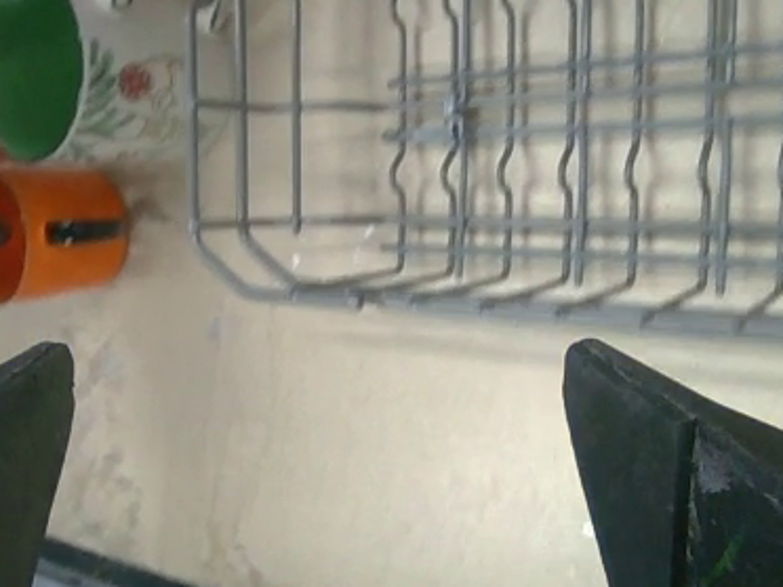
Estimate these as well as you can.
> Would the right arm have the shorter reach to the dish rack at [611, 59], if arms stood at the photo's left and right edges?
yes
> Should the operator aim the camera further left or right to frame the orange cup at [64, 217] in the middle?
left
